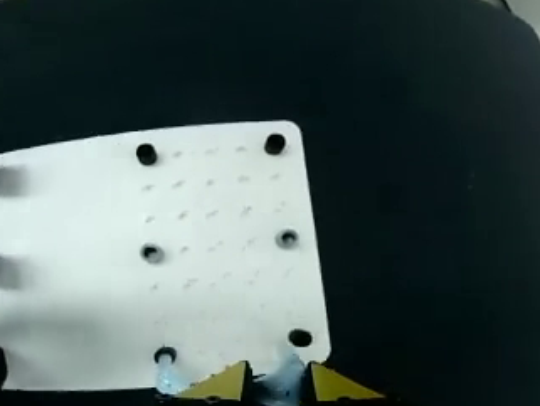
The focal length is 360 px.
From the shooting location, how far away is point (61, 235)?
0.637 ft

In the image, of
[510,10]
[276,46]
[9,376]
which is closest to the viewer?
[9,376]

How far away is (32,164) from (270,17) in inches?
8.35

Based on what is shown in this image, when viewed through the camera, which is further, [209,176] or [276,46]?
[276,46]

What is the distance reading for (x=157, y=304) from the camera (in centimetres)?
19.5

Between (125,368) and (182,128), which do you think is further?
(182,128)

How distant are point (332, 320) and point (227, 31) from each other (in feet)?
0.746

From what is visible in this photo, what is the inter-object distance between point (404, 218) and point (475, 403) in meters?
0.169

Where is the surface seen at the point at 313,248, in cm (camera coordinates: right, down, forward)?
(2.7, 2.8, 21.9)

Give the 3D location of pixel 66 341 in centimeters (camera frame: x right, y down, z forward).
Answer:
(-12.6, 8.2, 18.0)

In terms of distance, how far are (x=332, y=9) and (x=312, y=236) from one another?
20.6cm

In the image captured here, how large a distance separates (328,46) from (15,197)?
259mm

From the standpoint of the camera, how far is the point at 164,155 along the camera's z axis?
0.216 meters

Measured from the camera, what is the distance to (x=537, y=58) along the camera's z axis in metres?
0.335

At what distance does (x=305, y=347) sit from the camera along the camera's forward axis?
204 mm

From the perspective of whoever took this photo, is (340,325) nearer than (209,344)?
No

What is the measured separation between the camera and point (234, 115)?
23.9 centimetres

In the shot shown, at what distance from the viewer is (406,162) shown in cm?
25.4

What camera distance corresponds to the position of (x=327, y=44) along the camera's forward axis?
0.880ft

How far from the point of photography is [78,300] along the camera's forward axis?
187 mm

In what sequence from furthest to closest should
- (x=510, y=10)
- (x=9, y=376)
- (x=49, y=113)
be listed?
(x=510, y=10), (x=49, y=113), (x=9, y=376)

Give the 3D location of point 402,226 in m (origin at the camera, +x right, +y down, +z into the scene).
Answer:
(0.095, 0.016, 0.241)

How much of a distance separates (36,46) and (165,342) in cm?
25.6
